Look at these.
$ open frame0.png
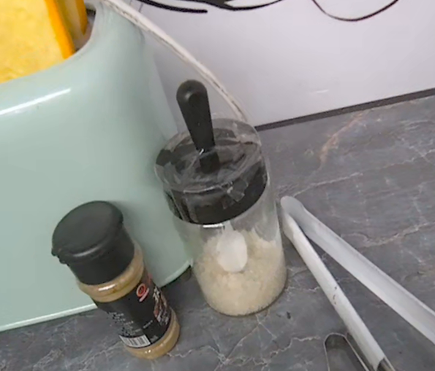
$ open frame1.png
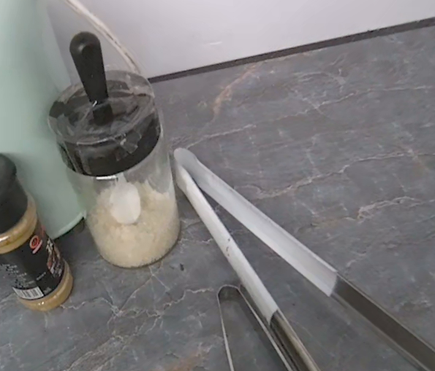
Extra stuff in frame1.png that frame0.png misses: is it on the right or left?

right

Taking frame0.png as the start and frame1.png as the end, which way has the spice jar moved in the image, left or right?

left

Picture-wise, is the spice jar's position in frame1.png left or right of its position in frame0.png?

left

